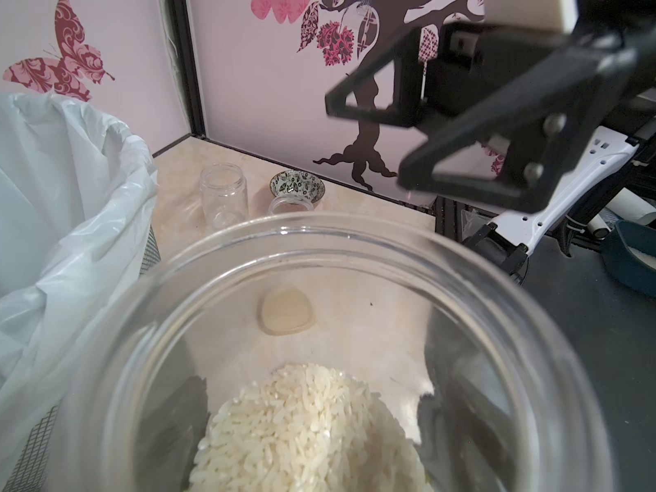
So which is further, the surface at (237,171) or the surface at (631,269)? I think the surface at (631,269).
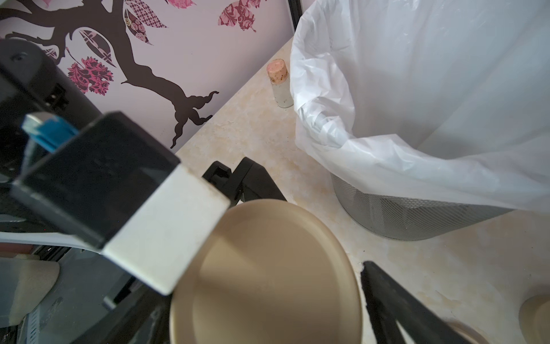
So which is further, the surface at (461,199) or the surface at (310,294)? I think the surface at (461,199).
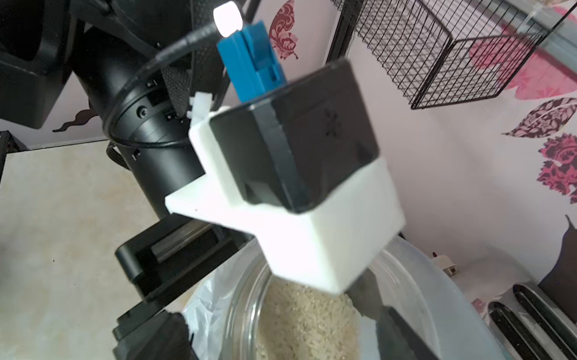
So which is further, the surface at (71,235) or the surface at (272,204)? I think the surface at (71,235).
